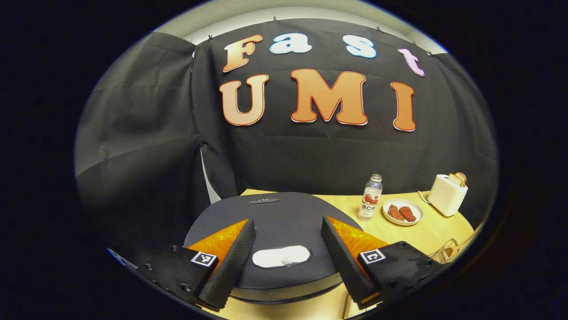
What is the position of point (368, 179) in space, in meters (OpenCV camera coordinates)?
(0.395, 0.095, 0.589)

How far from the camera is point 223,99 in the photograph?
698 millimetres

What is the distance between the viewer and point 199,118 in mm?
764

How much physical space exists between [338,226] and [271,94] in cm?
65.9

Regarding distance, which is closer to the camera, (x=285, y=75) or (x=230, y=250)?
(x=230, y=250)

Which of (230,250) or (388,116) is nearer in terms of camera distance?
(230,250)

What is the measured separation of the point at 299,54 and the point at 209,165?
36.62 inches

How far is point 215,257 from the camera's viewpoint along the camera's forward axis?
0.07 meters

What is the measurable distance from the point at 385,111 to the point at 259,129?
0.61 meters

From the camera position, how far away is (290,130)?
627 millimetres

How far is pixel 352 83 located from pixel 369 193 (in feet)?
1.69

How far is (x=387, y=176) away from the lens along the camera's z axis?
55.6 cm

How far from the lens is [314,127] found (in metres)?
0.59

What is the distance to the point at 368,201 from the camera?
41.1 centimetres

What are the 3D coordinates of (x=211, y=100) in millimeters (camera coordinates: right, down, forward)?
(-468, -438, 733)

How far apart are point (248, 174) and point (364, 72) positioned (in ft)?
2.83

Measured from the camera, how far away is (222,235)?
4.06 inches

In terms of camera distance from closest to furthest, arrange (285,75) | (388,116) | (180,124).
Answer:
(388,116)
(285,75)
(180,124)

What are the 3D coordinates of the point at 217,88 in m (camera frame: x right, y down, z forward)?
(-0.422, -0.519, 0.701)

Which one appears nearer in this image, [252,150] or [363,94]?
[363,94]

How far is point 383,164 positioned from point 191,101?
1.20 meters

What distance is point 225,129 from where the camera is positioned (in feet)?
2.58

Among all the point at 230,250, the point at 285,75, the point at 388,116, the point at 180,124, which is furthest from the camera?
the point at 180,124
